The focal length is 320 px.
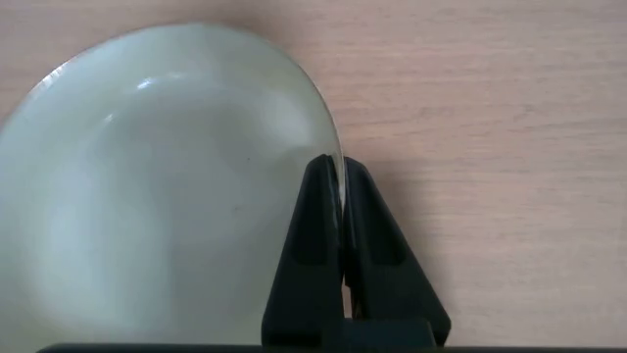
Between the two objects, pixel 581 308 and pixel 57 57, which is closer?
pixel 581 308

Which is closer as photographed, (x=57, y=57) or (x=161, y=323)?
(x=161, y=323)

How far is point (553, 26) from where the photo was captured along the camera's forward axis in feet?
0.50

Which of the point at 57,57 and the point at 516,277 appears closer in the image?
the point at 516,277

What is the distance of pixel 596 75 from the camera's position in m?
0.14

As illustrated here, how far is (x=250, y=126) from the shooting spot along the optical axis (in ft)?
0.45

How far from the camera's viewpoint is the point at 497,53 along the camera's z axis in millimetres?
149

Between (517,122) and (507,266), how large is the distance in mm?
61

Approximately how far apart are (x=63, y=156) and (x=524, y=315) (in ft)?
0.63

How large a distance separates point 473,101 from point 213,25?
11.5 centimetres

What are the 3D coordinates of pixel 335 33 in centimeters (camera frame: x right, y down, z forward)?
(1.1, -7.0, 15.8)

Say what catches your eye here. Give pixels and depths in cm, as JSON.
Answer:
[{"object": "small dish", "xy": [147, 186], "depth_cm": 13.8}]

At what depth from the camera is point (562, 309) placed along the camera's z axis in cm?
11.5

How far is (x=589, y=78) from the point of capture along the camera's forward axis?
0.14 metres

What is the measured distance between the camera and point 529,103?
0.14 m

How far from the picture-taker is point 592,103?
0.14 metres

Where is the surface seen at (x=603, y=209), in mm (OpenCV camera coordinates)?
(112, 12, 124)

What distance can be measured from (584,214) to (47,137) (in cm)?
21.7
